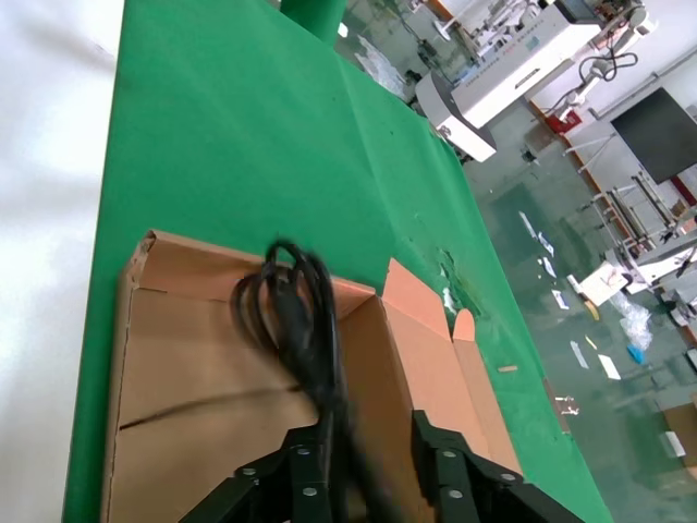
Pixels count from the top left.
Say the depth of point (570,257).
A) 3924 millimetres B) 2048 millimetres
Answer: A)
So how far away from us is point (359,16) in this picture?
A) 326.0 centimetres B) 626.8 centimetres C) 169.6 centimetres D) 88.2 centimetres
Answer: A)
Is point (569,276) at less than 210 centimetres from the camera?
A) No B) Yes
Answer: A)
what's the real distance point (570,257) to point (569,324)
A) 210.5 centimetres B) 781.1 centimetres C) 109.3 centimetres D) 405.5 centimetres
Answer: C)
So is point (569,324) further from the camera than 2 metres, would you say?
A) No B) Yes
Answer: B)
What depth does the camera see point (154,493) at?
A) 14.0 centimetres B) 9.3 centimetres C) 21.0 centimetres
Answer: C)
